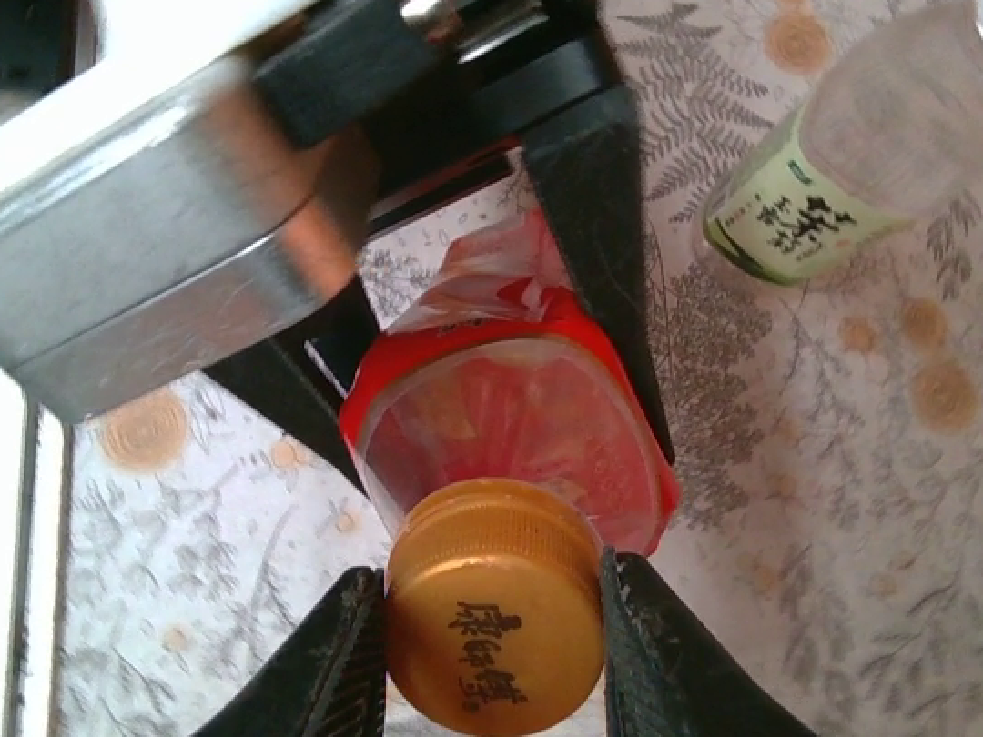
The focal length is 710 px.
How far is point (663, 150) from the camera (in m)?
0.385
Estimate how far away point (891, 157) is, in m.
0.239
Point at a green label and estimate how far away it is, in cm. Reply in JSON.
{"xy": [781, 219], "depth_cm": 29.1}
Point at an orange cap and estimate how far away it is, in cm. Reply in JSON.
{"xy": [494, 588], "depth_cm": 8.5}
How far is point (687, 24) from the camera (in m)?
0.402
